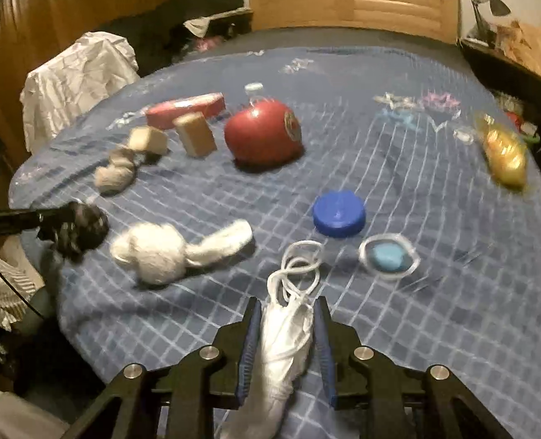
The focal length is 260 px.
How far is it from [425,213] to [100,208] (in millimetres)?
344

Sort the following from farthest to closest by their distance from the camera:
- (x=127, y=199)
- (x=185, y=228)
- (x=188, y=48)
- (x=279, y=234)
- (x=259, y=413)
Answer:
(x=188, y=48)
(x=127, y=199)
(x=185, y=228)
(x=279, y=234)
(x=259, y=413)

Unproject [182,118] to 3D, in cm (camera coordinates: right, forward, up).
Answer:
(-11.0, 28.8, 12.7)

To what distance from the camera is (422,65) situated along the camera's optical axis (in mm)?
520

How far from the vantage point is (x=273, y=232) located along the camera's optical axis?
7.62 inches

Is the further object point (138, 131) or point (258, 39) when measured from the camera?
point (258, 39)

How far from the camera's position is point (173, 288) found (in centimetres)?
15.9

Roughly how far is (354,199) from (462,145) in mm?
187

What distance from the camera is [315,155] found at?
25.9 centimetres

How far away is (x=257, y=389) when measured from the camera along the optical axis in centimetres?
9.4

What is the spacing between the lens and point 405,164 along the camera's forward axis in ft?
0.727

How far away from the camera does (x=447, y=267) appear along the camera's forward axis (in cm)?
13.3

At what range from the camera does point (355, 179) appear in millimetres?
218

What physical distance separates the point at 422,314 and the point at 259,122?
8.31 inches

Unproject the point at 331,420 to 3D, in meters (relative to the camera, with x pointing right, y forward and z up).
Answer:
(0.028, 0.093, -0.097)

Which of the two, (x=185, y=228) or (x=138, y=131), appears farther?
(x=138, y=131)

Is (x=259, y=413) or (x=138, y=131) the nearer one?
(x=259, y=413)

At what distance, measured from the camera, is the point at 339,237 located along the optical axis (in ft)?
0.578

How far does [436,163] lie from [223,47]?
1484mm

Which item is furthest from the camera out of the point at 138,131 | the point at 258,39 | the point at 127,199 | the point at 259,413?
the point at 258,39

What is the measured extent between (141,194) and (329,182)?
209 millimetres

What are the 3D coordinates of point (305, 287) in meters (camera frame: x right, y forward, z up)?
(0.020, 0.146, -0.040)

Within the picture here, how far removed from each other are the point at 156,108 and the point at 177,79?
478 mm
